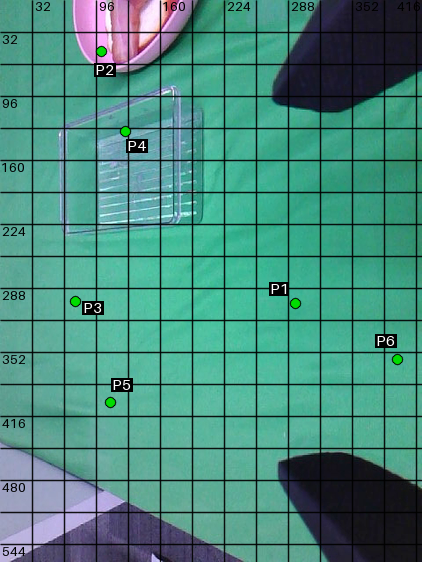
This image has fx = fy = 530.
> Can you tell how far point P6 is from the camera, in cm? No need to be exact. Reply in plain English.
Along the camera's viewing axis, point P6 is 38 centimeters out.
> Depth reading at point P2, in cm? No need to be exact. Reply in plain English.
The depth at point P2 is 57 centimeters.
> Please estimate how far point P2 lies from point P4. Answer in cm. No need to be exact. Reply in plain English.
The distance from point P2 to point P4 is 9 centimeters.
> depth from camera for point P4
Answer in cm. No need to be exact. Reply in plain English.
The distance between the camera and point P4 comes out to 58 centimeters.
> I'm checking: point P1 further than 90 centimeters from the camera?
no
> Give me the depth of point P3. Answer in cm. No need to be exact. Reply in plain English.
Looking through the camera, point P3 is about 64 centimeters away.
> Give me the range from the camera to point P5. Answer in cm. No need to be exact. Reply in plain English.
The photo places point P5 at a depth of 59 centimeters.
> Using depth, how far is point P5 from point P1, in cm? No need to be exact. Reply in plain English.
The segment joining point P5 and point P1 has a length of 26 centimeters.
